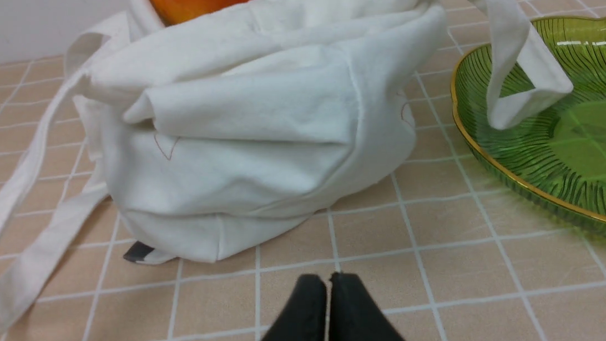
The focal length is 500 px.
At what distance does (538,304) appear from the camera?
0.844 feet

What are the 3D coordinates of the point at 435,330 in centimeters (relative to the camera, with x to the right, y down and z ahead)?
(6.8, 8.2, 25.3)

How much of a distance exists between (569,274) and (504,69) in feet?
0.437

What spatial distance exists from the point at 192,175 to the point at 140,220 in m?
0.056

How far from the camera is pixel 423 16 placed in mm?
184

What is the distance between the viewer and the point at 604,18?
39.7 cm

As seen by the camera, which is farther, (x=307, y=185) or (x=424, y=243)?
(x=424, y=243)

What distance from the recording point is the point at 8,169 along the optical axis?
398mm

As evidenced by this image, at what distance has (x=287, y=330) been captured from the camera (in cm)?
8.8

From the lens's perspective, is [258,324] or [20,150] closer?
[258,324]

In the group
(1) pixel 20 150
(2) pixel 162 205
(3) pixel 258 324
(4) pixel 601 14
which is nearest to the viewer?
(2) pixel 162 205

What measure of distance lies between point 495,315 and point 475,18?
1.136ft

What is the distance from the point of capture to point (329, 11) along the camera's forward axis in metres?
0.187

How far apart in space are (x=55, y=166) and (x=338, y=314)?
360 mm

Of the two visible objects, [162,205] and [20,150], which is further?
[20,150]

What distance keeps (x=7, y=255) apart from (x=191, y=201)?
0.180m

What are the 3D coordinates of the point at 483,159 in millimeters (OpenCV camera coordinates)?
(111, -7, 306)

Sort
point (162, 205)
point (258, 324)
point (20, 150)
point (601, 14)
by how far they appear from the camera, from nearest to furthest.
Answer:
point (162, 205), point (258, 324), point (20, 150), point (601, 14)

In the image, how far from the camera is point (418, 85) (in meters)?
0.422

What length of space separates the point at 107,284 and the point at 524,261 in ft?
0.795

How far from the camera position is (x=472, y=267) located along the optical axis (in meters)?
0.279

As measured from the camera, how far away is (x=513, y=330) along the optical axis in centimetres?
24.8

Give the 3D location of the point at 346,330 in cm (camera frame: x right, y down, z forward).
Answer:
(0.8, 2.8, 8.8)
